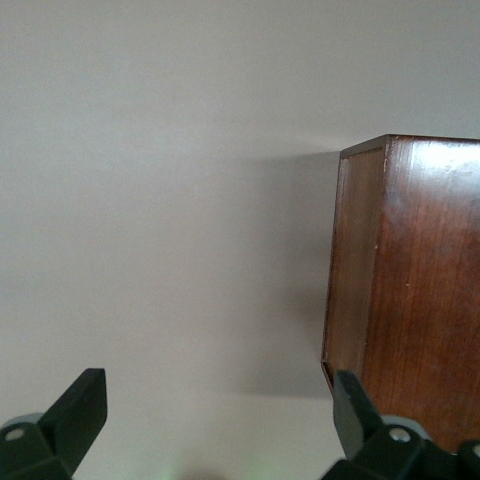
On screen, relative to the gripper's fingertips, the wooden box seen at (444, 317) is higher.
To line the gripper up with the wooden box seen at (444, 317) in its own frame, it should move 22.0cm to the right and 3.6cm down.
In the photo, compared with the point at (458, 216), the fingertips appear lower.
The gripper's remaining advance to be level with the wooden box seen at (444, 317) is 23.8cm.
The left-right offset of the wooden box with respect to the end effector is 22.0cm to the right.
